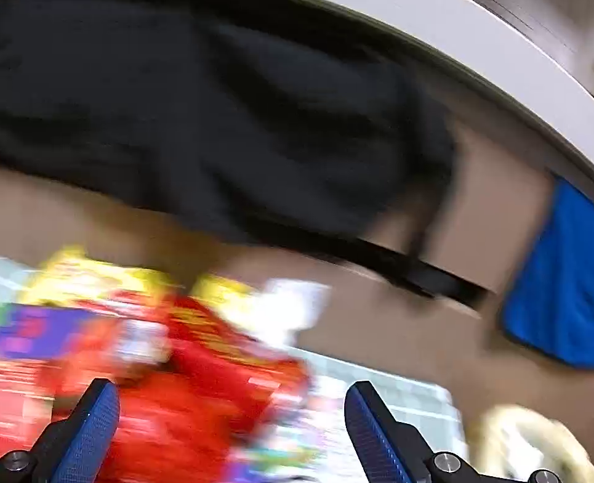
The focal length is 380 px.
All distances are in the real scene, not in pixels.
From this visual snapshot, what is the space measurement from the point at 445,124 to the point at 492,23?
9.0cm

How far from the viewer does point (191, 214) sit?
0.235m

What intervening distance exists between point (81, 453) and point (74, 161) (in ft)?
0.799

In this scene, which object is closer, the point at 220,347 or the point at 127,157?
the point at 220,347

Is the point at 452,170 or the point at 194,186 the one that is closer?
the point at 194,186

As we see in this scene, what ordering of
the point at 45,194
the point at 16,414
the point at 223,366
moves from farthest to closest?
the point at 45,194 → the point at 223,366 → the point at 16,414

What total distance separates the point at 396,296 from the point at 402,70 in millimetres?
190

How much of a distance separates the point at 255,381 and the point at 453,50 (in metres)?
0.248

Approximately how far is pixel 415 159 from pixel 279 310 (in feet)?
0.539

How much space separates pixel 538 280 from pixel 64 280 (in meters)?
0.432

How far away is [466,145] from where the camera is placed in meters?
0.277

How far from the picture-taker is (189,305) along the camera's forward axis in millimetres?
237

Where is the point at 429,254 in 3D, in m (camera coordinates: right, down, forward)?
(0.116, 0.009, 0.316)

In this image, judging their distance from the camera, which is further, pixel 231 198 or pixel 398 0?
pixel 231 198

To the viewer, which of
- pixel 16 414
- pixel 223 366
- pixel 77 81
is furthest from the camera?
pixel 77 81

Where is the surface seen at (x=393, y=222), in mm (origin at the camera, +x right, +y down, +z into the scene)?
(78, -16, 299)

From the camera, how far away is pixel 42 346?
20.1 cm

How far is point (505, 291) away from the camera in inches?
13.21

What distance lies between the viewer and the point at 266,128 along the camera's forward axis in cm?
26.0

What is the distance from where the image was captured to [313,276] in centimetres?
32.0

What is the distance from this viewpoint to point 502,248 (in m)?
0.317

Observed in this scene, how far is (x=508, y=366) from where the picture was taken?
14.93 inches

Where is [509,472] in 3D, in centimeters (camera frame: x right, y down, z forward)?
(22.0, 20.9, 27.6)
